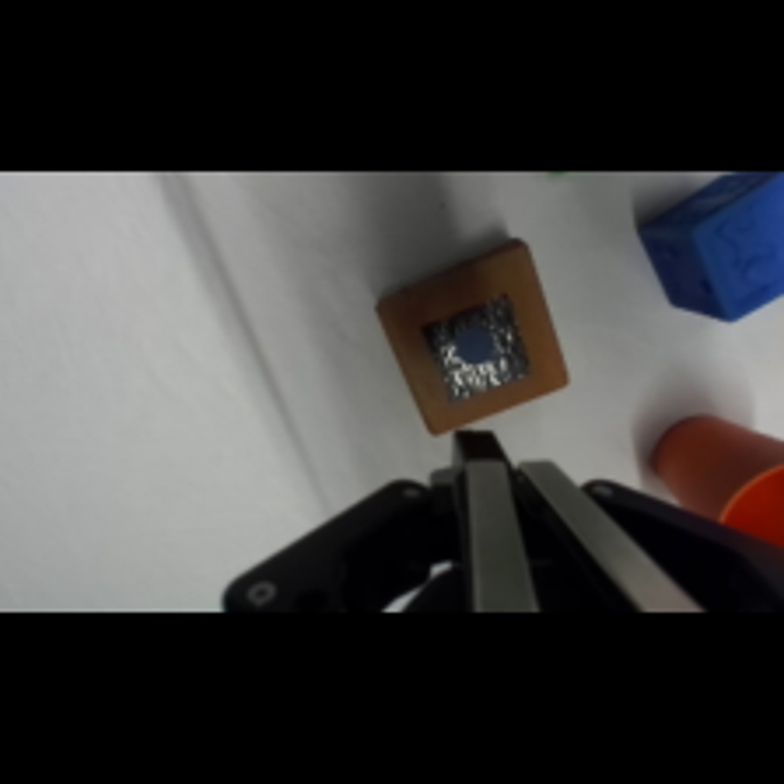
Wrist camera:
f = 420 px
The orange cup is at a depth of twenty-four centimetres.
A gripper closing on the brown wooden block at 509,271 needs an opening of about nine centimetres.
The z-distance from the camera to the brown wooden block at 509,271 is twenty-three centimetres.
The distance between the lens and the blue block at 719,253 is twenty-two centimetres.
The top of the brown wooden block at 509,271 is four centimetres above the work surface.
